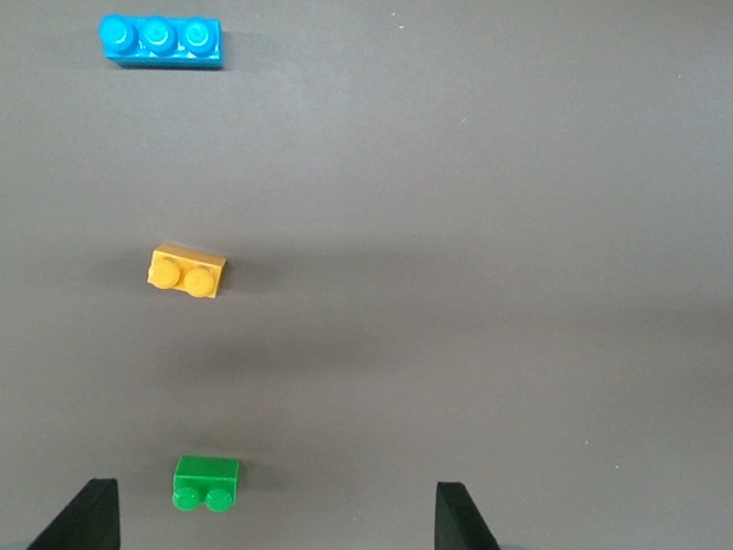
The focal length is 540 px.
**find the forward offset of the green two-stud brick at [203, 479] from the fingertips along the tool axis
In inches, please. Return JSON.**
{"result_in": 14.2}

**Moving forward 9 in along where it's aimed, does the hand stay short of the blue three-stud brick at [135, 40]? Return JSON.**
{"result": true}

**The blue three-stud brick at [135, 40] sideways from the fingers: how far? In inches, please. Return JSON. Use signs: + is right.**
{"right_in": -5.4}

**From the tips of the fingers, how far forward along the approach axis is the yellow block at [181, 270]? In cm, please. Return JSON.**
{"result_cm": 32.3}

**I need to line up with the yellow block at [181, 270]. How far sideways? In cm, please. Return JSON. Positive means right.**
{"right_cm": -10.9}

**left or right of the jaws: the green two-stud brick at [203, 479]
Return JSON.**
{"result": "left"}

